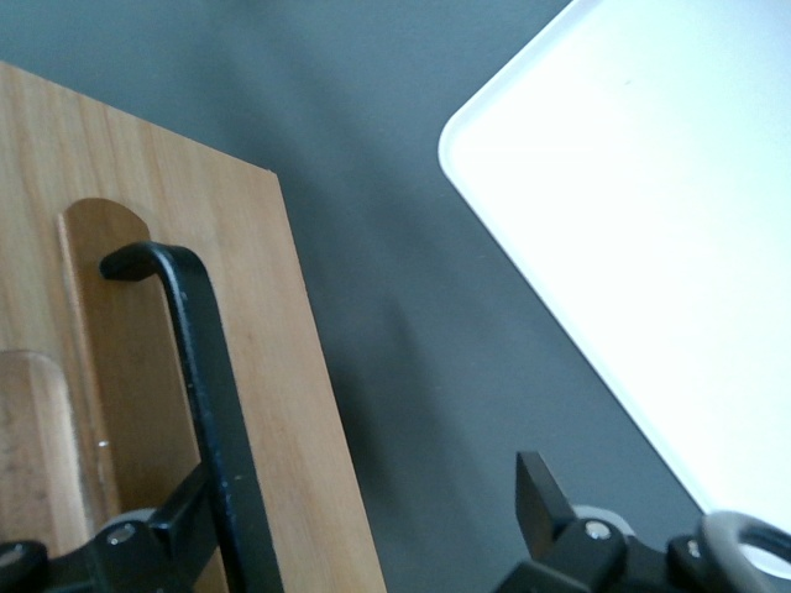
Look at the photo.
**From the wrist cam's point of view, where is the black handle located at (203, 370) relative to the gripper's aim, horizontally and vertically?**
left by 4.4 cm, up by 3.7 cm

